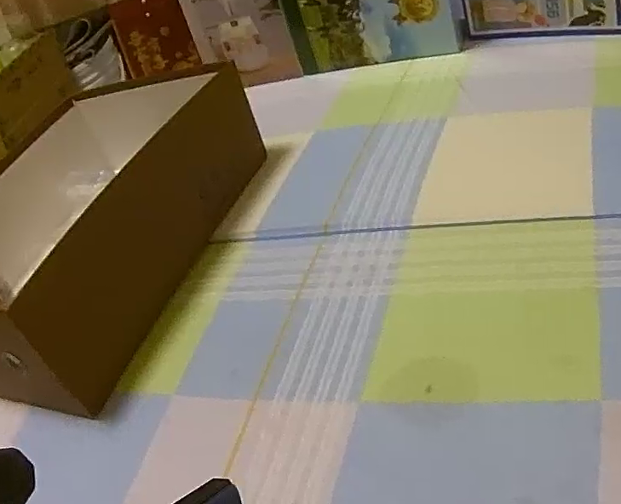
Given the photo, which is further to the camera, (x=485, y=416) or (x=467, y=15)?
(x=467, y=15)

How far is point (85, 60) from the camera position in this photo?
64.59 inches

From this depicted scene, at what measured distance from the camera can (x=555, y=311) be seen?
0.392m

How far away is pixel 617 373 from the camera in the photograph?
13.37 inches

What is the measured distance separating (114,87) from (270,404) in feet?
1.444

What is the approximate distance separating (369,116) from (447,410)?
0.390 meters

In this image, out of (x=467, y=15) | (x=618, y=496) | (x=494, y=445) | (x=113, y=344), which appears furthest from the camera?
(x=467, y=15)

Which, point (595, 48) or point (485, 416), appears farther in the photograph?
point (595, 48)

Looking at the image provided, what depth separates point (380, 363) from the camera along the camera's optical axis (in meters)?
0.409

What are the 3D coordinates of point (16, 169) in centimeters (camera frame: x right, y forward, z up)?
(-32.6, 65.0, 9.6)

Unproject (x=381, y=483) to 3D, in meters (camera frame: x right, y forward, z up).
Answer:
(0.037, 0.341, -0.129)

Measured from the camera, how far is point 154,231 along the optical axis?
1.704 ft

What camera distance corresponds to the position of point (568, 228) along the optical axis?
0.448m

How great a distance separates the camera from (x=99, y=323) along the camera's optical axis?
46.2 centimetres

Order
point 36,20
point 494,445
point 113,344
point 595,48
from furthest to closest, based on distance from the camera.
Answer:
point 36,20
point 595,48
point 113,344
point 494,445

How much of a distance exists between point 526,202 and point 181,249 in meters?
0.292

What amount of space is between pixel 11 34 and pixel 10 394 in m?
1.352

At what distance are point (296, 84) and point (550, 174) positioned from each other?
0.393m

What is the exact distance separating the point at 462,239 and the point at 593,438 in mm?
201

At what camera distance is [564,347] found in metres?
0.368

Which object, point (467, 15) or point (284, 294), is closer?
point (284, 294)

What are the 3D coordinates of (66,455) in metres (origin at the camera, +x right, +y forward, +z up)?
(-0.190, 0.441, -0.144)

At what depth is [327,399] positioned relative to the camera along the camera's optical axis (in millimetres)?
400
